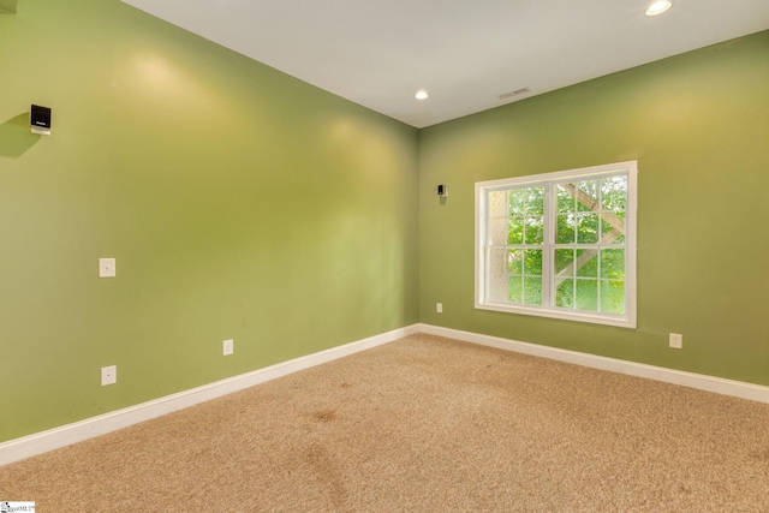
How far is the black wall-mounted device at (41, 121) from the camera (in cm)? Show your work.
Edge pixels: (40, 105), (40, 134)
True size ~ 16.6 cm
Size in pixels = 134 - 105 = 29 px
Focal length ~ 340 px
Depth = focal length * true size / size in pixels = 340 * 16.6 / 29 = 194.6 cm
